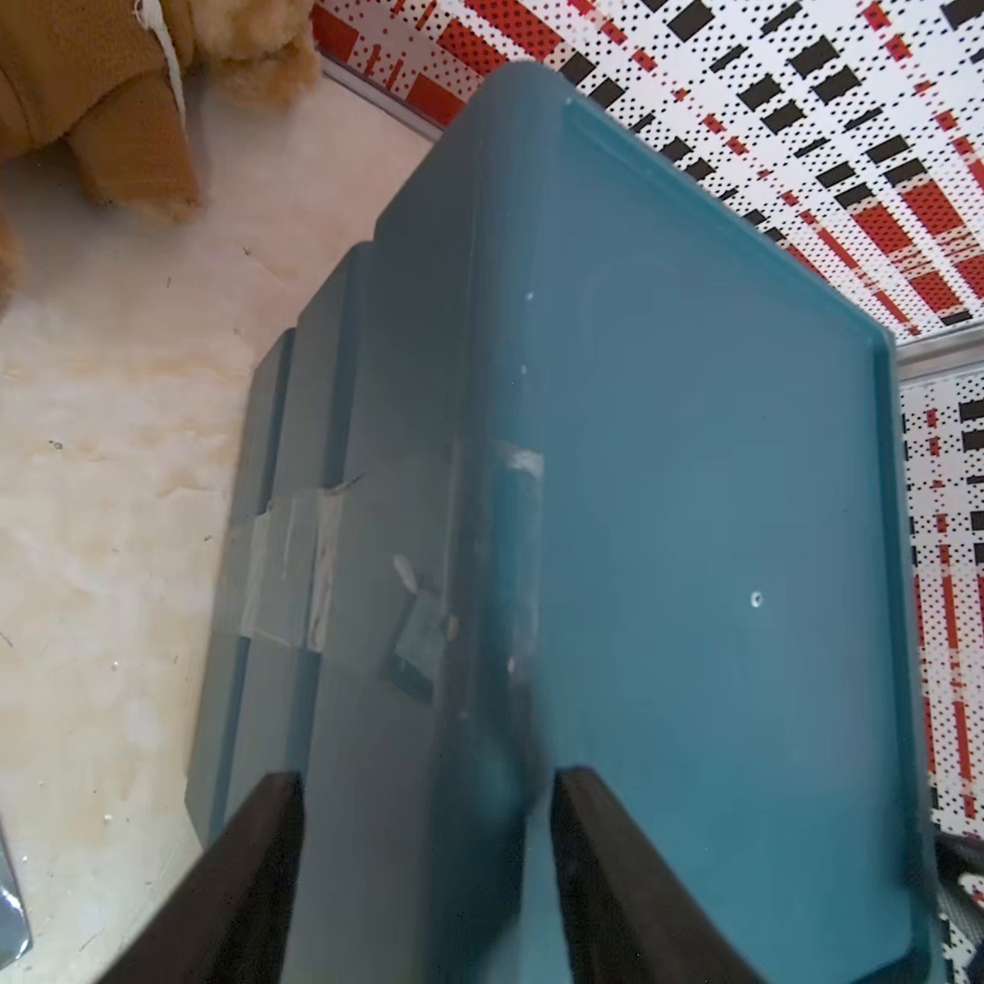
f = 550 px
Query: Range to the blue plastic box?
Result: 11.5 centimeters
